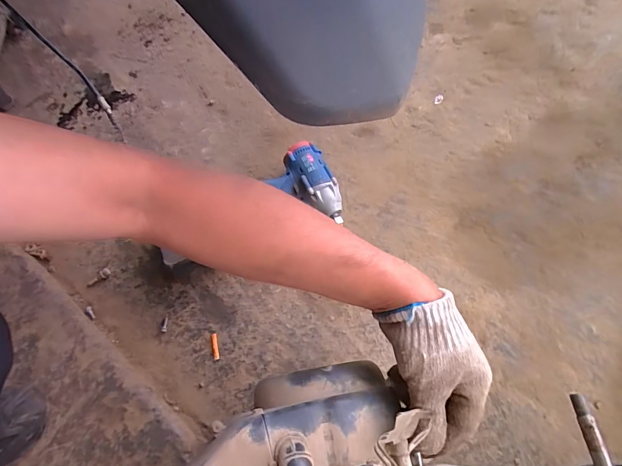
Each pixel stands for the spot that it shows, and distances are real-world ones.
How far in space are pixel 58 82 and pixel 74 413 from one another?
63.0cm

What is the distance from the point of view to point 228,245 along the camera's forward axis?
11.92 inches

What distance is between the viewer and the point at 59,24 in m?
0.775

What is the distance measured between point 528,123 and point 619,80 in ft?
0.636

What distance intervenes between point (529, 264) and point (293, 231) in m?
0.446

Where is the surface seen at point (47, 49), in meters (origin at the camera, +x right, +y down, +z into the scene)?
(-0.549, -0.380, 0.755)

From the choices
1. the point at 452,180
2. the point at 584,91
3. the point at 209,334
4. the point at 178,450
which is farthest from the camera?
the point at 584,91

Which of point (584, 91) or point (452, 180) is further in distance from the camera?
point (584, 91)

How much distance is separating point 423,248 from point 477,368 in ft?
0.936

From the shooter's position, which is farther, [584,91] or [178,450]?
[584,91]

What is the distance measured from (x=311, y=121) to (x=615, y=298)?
558 mm

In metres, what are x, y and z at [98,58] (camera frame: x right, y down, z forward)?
(-0.436, -0.357, 0.749)

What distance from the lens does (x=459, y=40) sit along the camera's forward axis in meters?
0.745

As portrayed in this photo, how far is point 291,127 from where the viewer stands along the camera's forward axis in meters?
0.661

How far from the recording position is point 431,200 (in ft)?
2.021

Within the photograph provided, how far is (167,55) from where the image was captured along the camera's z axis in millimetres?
728

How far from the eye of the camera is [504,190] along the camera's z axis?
24.69 inches

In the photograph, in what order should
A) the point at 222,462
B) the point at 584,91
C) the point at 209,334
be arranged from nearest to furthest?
the point at 222,462
the point at 209,334
the point at 584,91

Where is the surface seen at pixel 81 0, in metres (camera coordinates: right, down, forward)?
(-0.480, -0.484, 0.766)

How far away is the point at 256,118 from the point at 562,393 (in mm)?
633

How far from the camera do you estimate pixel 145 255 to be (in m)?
0.582

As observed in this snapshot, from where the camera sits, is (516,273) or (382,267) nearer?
(382,267)

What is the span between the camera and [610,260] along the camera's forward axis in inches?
22.81
